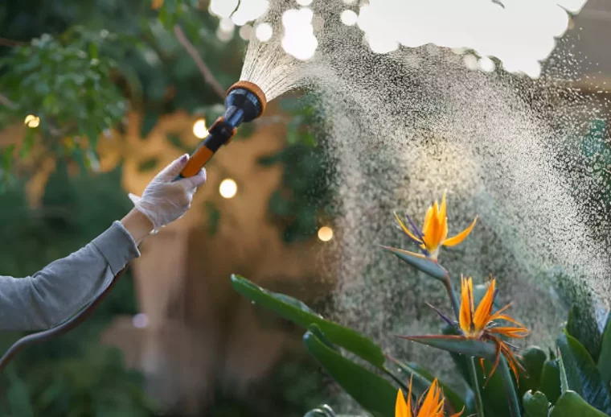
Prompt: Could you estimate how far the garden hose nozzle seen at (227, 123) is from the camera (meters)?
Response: I'd say 1.527 m.

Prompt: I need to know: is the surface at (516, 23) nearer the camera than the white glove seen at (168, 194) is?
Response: no

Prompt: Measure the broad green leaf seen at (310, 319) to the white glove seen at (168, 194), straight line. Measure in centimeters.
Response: approx 43.4 cm

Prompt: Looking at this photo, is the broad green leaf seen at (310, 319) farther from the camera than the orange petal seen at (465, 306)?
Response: yes

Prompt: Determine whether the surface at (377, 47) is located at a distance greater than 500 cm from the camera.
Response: no

